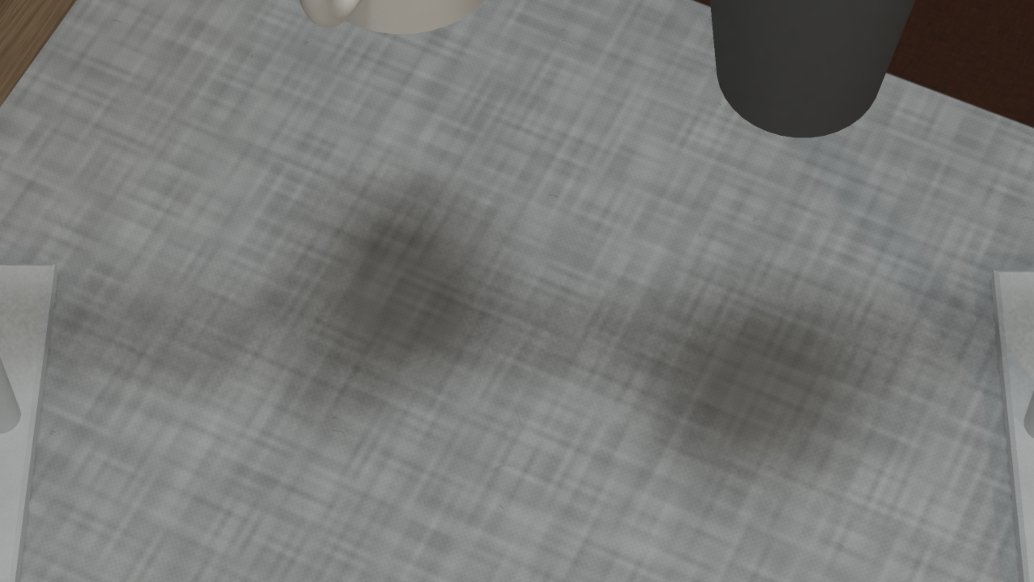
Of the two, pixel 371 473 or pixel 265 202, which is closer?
pixel 371 473

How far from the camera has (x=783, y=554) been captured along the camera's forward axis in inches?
42.70

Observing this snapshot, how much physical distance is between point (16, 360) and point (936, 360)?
1.354ft

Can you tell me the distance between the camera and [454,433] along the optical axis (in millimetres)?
1116

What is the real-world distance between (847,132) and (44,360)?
0.390 m

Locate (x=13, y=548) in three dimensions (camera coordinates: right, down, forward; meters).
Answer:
(-0.216, 0.110, 1.077)

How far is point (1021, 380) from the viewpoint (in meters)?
1.114

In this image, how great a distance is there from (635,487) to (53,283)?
282 mm

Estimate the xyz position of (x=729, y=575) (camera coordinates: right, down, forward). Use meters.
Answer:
(0.091, 0.122, 1.080)

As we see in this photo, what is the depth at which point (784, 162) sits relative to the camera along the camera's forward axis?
1.189m

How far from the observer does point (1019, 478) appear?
3.572 ft

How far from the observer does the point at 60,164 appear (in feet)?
3.913

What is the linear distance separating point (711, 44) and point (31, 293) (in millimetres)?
347

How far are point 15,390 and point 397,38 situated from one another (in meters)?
0.260

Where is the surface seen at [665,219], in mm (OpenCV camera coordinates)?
(69, -33, 1173)

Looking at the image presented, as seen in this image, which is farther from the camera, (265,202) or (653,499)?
(265,202)

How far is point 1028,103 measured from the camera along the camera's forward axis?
214.3 centimetres

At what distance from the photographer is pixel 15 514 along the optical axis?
42.71 inches

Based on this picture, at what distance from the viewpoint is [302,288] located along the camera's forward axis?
1156 mm

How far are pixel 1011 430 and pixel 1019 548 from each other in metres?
0.055
